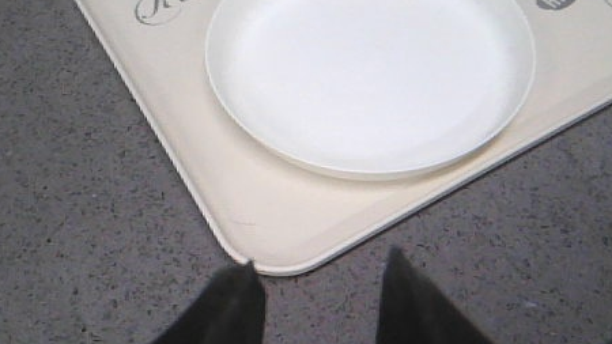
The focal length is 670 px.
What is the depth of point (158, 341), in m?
0.09
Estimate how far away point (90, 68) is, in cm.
39.4
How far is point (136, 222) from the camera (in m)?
0.33
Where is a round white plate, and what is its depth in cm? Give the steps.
Location: (367, 56)
Edge pixels: (207, 59), (533, 59)
Apparent size = 533 - 207 = 326 px
True size: about 18.1 cm
Distance from the camera = focal length * true size / apparent size = 670 * 18.1 / 326 = 37.2 cm
